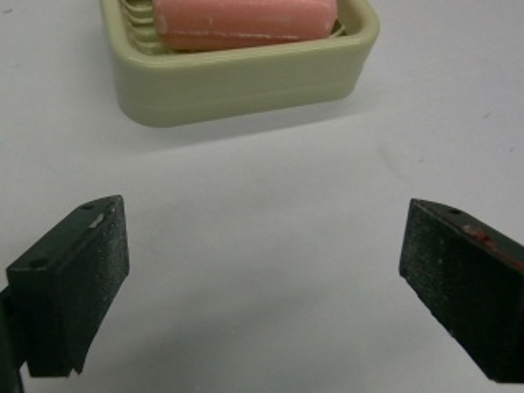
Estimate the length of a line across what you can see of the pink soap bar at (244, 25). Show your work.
Actual span ≈ 7.4 cm
Edges: (156, 25), (333, 25)
Span in pixels = 333 - 156 = 177 px
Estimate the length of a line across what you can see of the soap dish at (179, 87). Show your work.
Actual span ≈ 11.2 cm
Edges: (113, 63), (364, 63)
Span in pixels = 364 - 113 = 251 px
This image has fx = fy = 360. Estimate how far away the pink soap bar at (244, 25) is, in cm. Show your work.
Depth = focal length × actual span / span in pixels = 360 × 7.4 / 177 = 15.1 cm
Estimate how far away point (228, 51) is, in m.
0.143
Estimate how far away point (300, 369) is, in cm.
12.2
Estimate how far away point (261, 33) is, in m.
0.150
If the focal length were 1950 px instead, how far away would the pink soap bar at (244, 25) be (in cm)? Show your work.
Depth = focal length × actual span / span in pixels = 1950 × 7.4 / 177 = 81.5 cm
